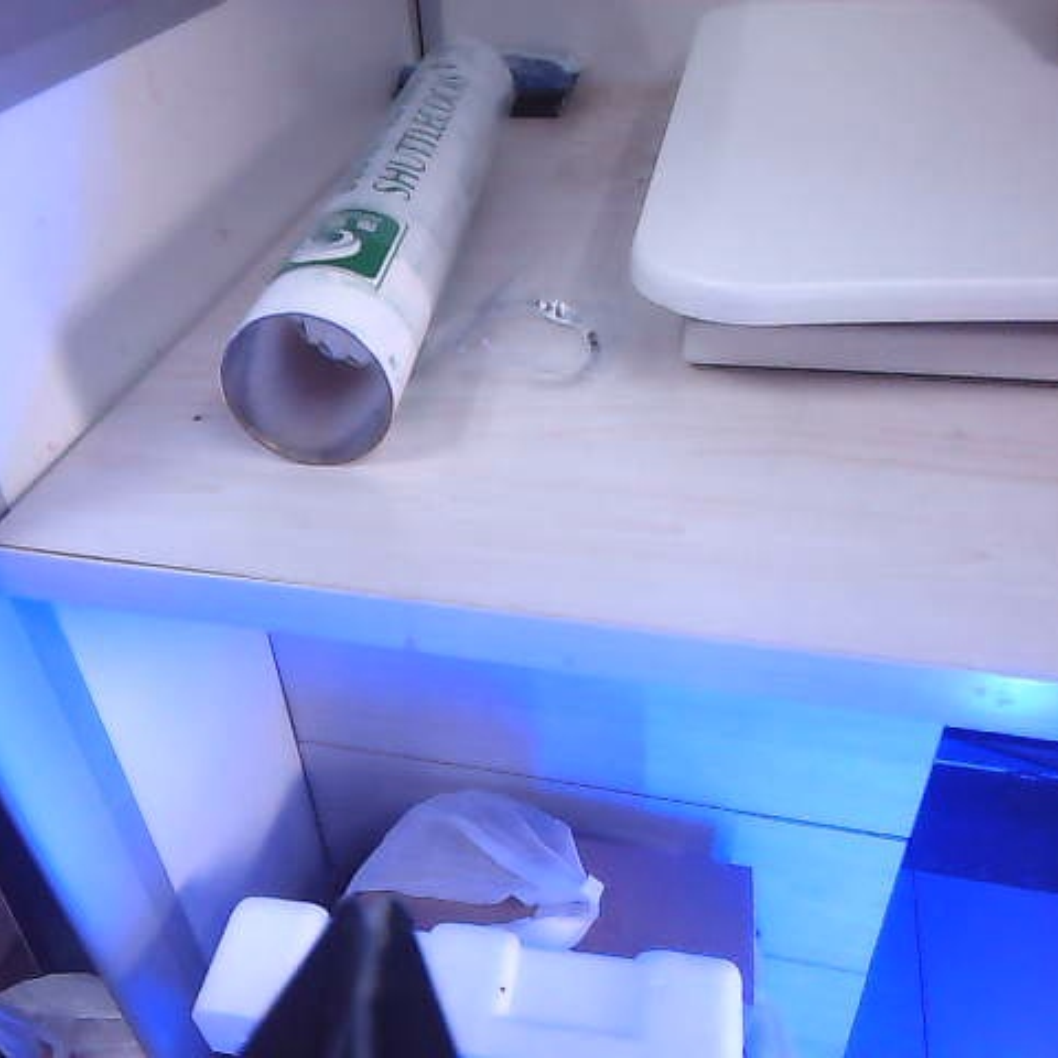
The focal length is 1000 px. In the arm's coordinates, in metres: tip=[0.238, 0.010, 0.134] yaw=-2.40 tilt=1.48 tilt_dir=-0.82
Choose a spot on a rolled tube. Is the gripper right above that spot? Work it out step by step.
Rolled tube: pixel (380, 254)
Spot straight below the gripper: below the image
Gap right in the image: about -0.037 m
Gap up in the image: about 0.351 m
Image right, in the arm's axes = (cos(yaw), sin(yaw)) = (cos(-2.40), sin(-2.40)) = (-0.737, -0.675)
Image up, in the arm's axes = (-sin(yaw), cos(yaw)) = (0.675, -0.737)
Move = gap right * image right + gap up * image up = -0.037 * (-0.737, -0.675) + 0.351 * (0.675, -0.737) = (0.264, -0.234) m
New position = tip + move = (0.238, 0.010) + (0.264, -0.234) = (0.502, -0.224) m
Distance to move = sqrt(0.264^2 + (-0.234)^2) = 0.353 m
Lined up (within 0.02 m)? 0.353 >= 0.02, so no
